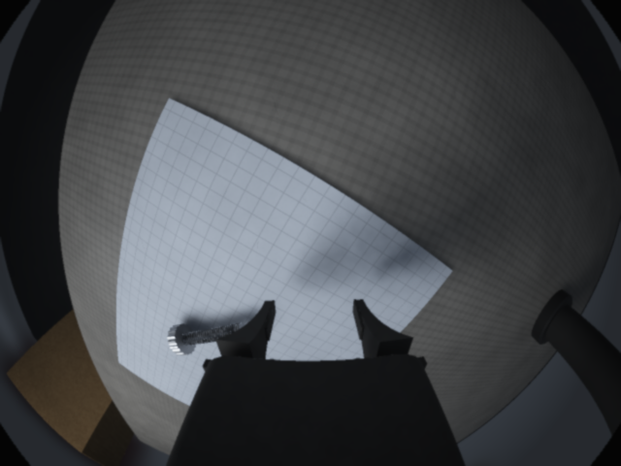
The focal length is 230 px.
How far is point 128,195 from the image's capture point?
0.462ft

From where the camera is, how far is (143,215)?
14.3 centimetres

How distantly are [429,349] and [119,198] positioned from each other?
0.325 meters

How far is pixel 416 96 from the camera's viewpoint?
0.122 metres

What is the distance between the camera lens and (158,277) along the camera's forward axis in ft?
0.525

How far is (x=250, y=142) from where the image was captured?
5.12 inches

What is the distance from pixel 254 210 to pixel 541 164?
26.8cm

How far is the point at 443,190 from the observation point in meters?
0.142

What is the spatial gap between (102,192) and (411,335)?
1.026 ft

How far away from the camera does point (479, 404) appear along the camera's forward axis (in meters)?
0.260

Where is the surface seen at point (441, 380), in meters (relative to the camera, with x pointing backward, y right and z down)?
(-0.213, 0.168, 0.188)

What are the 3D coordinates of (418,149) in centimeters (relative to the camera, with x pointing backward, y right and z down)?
(-13.3, 7.3, -5.6)

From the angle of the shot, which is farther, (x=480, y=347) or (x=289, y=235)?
(x=480, y=347)

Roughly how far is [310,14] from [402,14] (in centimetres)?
6.8

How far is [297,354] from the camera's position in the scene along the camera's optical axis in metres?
0.184

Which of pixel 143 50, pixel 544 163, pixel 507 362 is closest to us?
pixel 143 50

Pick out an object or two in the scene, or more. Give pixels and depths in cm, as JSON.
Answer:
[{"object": "bolt", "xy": [184, 338], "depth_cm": 15.8}]

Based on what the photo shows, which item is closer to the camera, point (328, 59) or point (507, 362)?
point (328, 59)
